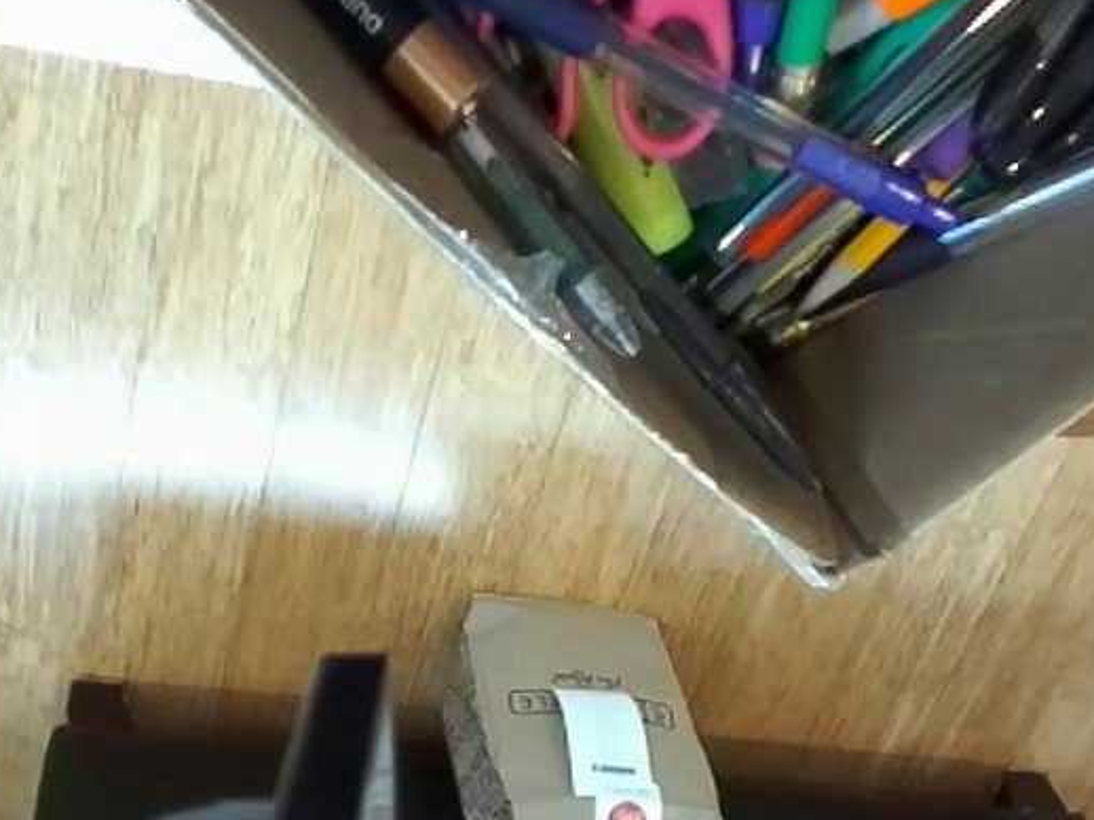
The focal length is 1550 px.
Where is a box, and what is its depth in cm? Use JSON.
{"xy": [571, 740], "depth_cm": 145.8}
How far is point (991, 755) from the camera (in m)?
1.861
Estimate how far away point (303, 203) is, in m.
1.383
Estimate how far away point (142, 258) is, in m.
1.400
